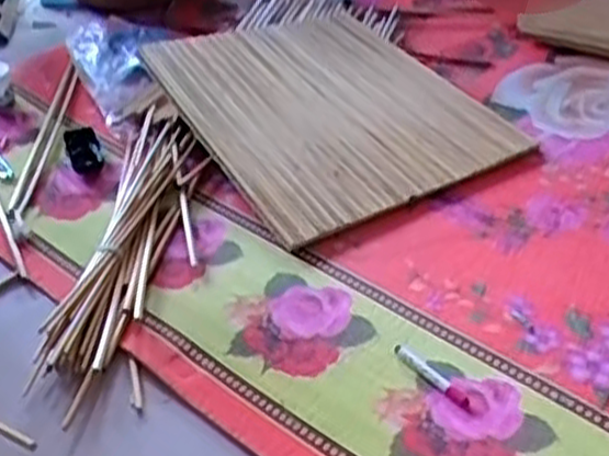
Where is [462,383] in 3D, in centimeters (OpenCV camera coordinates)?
(17.0, 16.7, 92.9)

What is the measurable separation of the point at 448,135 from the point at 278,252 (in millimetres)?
315

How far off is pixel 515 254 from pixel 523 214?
0.08 metres

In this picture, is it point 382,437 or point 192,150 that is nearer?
point 382,437

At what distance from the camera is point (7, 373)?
37.98 inches

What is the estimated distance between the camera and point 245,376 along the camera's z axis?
94.9 cm

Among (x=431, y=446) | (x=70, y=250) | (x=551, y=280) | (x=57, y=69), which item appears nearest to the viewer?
(x=431, y=446)

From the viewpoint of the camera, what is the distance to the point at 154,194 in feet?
3.93

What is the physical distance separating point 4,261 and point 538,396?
27.05 inches

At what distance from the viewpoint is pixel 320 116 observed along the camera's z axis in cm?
126.3

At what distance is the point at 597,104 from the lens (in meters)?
1.27

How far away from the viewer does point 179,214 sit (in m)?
1.17

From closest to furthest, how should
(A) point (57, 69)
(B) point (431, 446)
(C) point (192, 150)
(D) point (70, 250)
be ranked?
(B) point (431, 446), (D) point (70, 250), (C) point (192, 150), (A) point (57, 69)

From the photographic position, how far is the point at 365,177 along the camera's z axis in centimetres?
117.7

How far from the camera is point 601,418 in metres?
0.89

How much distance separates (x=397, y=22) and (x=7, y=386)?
939 mm

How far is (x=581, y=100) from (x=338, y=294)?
0.52 metres

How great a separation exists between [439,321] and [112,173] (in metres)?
0.55

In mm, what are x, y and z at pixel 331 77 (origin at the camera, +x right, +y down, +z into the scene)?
(42, -230, 1317)

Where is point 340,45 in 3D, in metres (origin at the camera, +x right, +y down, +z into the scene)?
(0.058, -0.293, 1.384)

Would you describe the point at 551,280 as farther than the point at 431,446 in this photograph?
Yes

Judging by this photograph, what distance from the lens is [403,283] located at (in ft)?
3.47

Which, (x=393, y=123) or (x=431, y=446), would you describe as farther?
(x=393, y=123)
